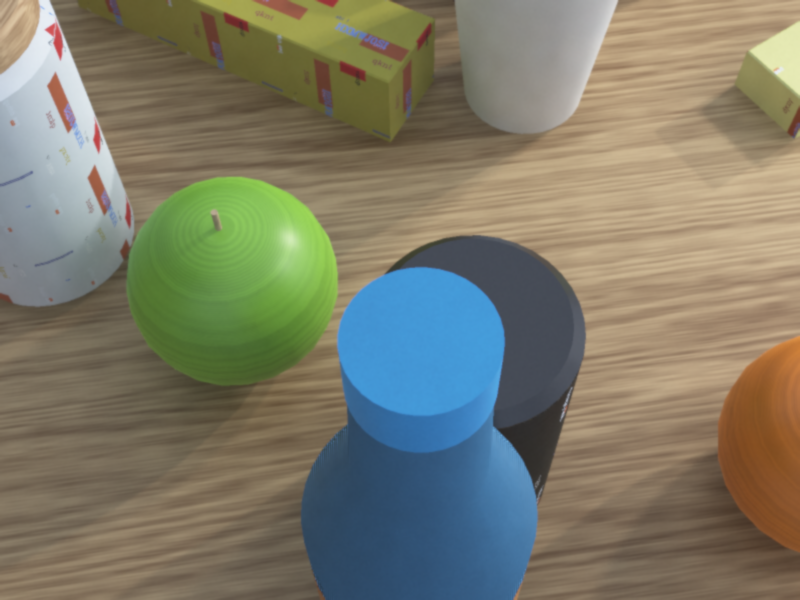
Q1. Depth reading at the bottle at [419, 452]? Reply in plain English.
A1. About 8in from the camera.

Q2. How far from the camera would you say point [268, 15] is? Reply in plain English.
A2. Somewhere near 19in.

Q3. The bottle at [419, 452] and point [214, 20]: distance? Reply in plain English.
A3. It comes to 14in.

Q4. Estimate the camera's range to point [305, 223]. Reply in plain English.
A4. Roughly 16in from the viewpoint.

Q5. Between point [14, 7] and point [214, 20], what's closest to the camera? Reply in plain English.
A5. Point [14, 7].

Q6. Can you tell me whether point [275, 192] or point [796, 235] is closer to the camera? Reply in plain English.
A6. The closer one is point [275, 192].

